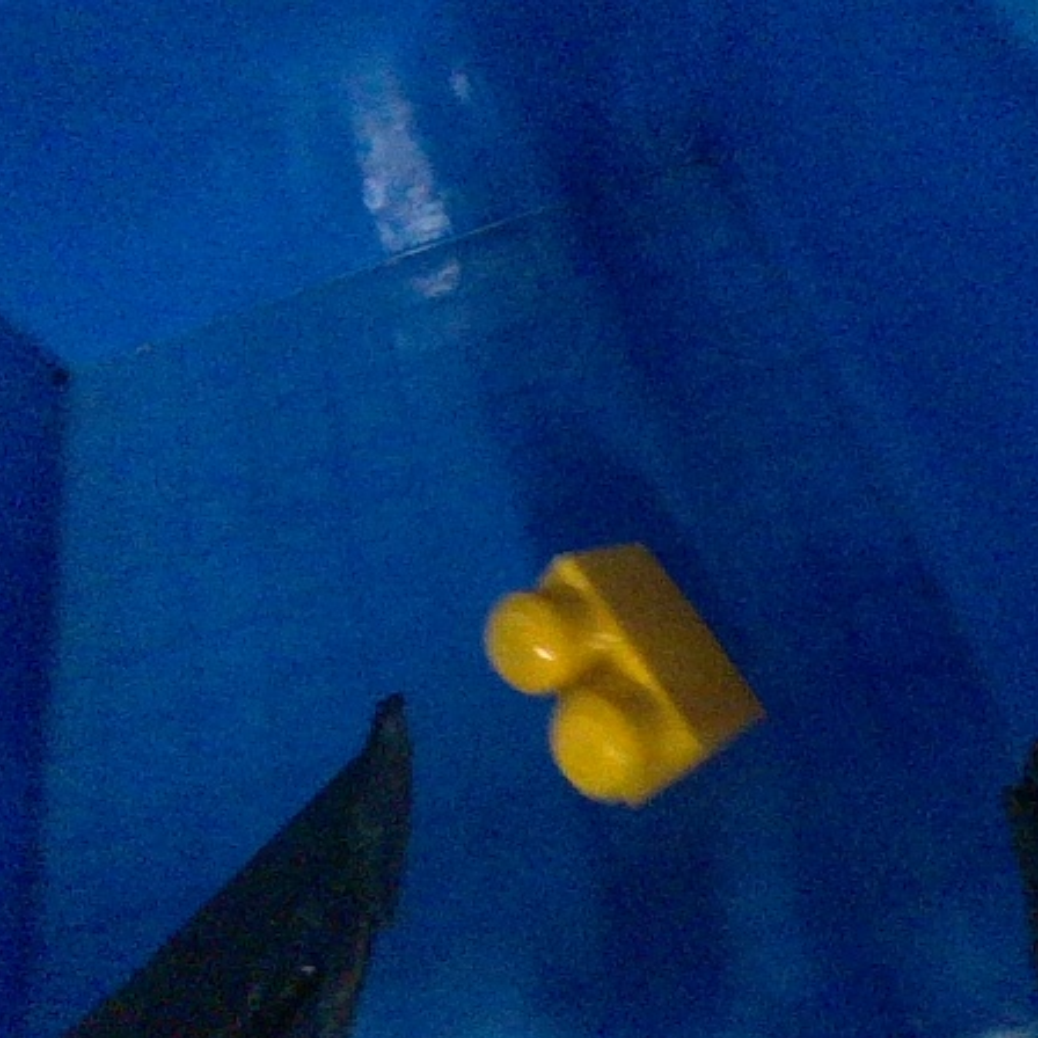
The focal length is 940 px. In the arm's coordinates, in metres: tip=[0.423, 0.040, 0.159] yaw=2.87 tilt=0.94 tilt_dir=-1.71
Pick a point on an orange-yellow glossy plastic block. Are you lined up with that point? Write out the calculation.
Orange-yellow glossy plastic block: at (605, 638)
Spot straight below the gripper: (771, 887)
Error right in the image ≈ -0.041 m
Error up in the image ≈ 0.070 m
Image right, in the arm's axes = (cos(yaw), sin(yaw)) = (cos(2.87), sin(2.87)) = (-0.963, 0.268)
Image up, in the arm's axes = (-sin(yaw), cos(yaw)) = (-0.268, -0.963)
Move = error right × image right + error up × image up = -0.041 × (-0.963, 0.268) + 0.070 × (-0.268, -0.963) = (0.021, -0.078) m
Goal = tip + move = (0.423, 0.040) + (0.021, -0.078) = (0.444, -0.038) m
Distance to move = √(0.021² + (-0.078)²) = 0.081 m
Lined up (within 0.02 m)? 0.081 ≥ 0.02, so no
